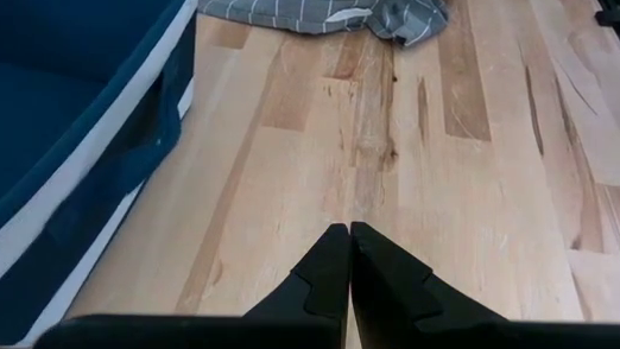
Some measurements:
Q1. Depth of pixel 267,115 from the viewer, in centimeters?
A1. 37.3 centimeters.

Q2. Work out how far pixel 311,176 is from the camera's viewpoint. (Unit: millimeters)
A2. 333 millimeters.

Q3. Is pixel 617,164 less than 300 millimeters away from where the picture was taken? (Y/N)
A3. N.

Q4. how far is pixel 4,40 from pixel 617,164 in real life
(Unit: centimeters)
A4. 59.9 centimeters.

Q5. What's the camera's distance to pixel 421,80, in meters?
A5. 0.419 meters.

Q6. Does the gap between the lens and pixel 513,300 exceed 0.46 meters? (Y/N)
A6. N.

